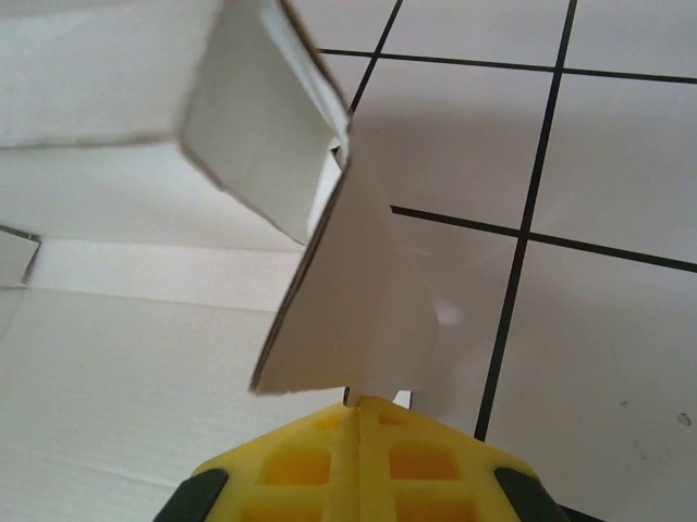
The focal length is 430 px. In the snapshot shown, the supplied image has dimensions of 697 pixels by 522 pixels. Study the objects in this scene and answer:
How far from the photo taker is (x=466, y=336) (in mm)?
171

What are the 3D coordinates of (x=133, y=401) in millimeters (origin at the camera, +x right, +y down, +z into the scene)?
(-93, 59, 186)

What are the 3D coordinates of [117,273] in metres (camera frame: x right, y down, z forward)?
(-0.117, 0.004, 0.216)

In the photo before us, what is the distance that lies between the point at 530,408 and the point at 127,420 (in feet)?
0.536

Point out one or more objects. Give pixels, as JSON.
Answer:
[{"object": "raised side wall", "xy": [256, 131]}]

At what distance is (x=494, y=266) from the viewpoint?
18.1 cm

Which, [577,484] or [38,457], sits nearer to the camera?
[577,484]

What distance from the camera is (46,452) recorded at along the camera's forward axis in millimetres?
183

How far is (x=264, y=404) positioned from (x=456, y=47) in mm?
214

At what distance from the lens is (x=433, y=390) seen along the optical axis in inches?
6.46

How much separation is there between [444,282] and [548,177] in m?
0.070

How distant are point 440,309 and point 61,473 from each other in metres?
0.172

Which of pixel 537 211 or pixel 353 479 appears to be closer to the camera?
pixel 353 479

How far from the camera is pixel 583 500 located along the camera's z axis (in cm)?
14.0

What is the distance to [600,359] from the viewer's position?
158mm

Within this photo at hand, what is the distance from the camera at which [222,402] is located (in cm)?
17.8

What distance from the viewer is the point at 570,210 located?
0.609 feet
